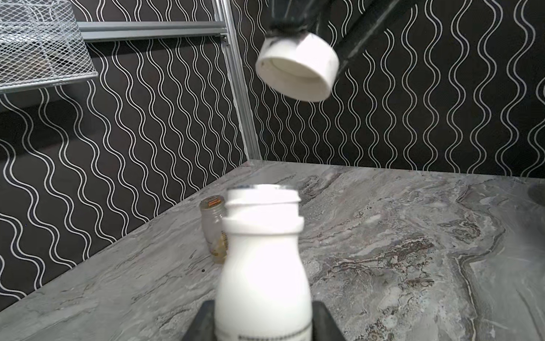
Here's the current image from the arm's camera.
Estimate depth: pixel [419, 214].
416 millimetres
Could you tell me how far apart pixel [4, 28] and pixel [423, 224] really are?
726 millimetres
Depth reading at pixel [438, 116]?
533 millimetres
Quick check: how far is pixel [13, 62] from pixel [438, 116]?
739 millimetres
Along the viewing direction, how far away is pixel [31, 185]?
450 millimetres
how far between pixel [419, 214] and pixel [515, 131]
257 millimetres
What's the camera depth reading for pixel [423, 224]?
392 millimetres
